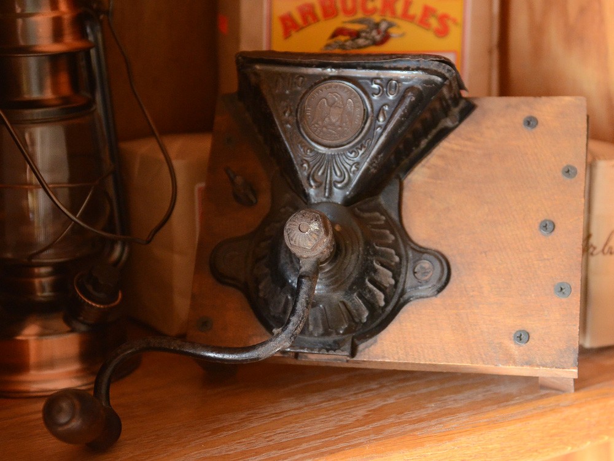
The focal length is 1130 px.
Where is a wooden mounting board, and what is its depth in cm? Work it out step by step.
Position in the image: (458, 223)
Edge pixels: (198, 266), (581, 232)
Size in pixels = sqrt((581 - 198)^2 + (266 - 232)^2) = 385 px
Physical size ≈ 24.2 cm
Distance = focal length * physical size / size in pixels = 1130 * 24.2 / 385 = 71.0 cm
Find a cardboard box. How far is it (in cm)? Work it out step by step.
Position in the image: (175, 240)
Edge pixels: (158, 330), (167, 135)
Size in pixels = sqrt((167 - 158)^2 + (330 - 135)^2) = 195 px
Physical size ≈ 13.9 cm
Distance = focal length * physical size / size in pixels = 1130 * 13.9 / 195 = 80.5 cm
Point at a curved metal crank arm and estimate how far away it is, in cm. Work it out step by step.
Position in the image: (99, 411)
Edge pixels: (52, 433), (332, 249)
Size in pixels = sqrt((332 - 52)^2 + (433 - 249)^2) = 335 px
Physical size ≈ 19.0 cm
Distance = focal length * physical size / size in pixels = 1130 * 19.0 / 335 = 64.1 cm
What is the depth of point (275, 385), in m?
0.73
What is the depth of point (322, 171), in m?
0.71
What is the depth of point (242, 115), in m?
0.76
